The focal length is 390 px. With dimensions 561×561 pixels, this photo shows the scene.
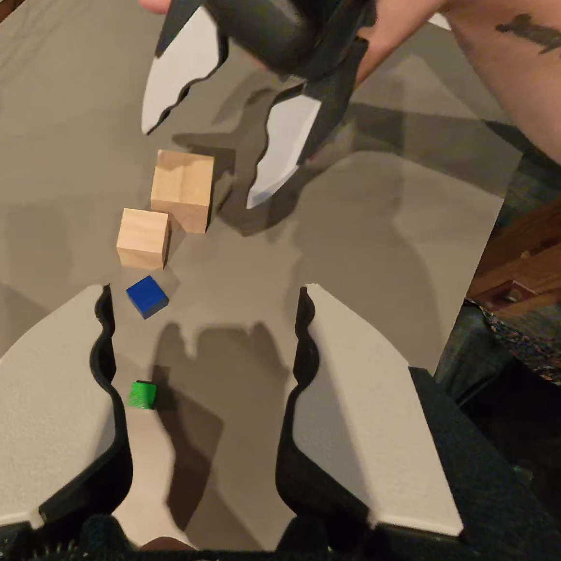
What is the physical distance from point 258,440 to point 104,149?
323 millimetres

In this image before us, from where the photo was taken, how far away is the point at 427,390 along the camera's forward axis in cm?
8.9

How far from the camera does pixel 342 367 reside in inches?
3.62

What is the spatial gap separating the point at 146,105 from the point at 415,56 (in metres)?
0.397

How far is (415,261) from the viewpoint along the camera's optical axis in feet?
1.398

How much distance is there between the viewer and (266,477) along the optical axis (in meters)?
0.312

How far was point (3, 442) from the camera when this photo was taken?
60mm

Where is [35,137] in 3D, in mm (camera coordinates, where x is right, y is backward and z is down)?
(-254, -372, -145)

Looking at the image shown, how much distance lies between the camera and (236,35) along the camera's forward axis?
0.147 metres

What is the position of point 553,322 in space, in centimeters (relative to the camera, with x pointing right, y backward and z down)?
(82.7, -140.8, 14.9)

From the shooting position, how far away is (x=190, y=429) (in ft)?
1.015

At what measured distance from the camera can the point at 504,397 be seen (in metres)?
0.467

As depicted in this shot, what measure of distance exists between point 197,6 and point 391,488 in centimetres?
24.4

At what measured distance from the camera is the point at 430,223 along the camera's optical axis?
17.62 inches

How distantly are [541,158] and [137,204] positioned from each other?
175.5cm

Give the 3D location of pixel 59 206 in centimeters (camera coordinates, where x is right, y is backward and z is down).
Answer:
(-21.8, -35.2, -7.1)
